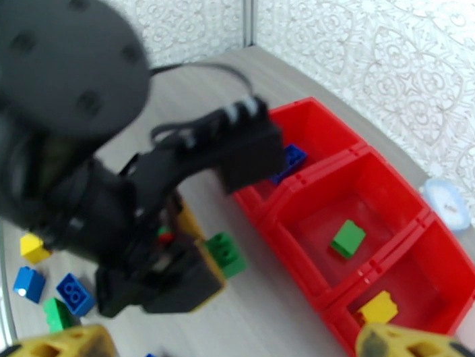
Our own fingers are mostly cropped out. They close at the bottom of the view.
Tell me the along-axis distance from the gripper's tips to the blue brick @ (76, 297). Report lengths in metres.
about 0.147 m

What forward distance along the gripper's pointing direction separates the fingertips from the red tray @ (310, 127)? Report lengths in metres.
about 0.365 m

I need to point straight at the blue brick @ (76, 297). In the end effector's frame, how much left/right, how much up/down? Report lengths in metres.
left by 0.201 m; down by 0.147 m

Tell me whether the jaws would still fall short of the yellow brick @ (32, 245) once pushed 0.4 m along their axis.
no

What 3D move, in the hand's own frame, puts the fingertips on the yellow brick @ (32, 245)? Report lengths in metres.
left by 0.288 m; down by 0.104 m; forward by 0.187 m

